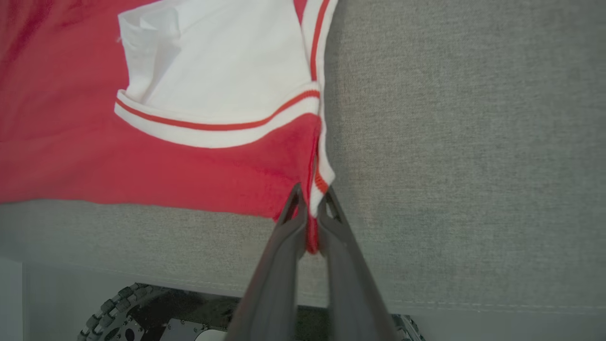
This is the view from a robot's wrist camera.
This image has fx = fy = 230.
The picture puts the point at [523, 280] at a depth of 115 mm.
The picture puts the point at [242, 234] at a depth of 159 mm.
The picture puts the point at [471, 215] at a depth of 121 mm.
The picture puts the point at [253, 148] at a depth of 140 mm.
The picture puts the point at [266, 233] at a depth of 154 mm.
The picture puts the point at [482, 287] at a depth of 120 mm.
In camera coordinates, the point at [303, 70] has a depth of 136 mm.
